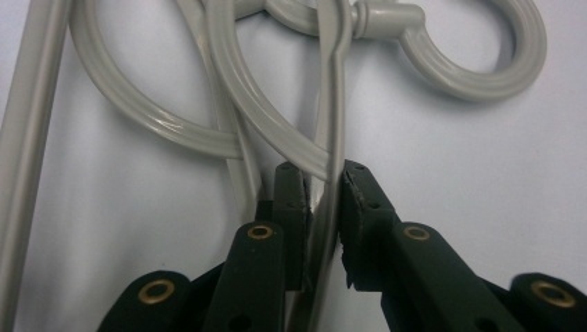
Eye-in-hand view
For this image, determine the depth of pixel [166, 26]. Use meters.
0.129
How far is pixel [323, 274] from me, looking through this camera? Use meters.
0.084
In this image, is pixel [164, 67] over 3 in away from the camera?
yes
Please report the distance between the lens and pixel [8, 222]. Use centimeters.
7.3
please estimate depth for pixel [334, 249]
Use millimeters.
86
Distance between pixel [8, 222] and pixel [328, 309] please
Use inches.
3.8
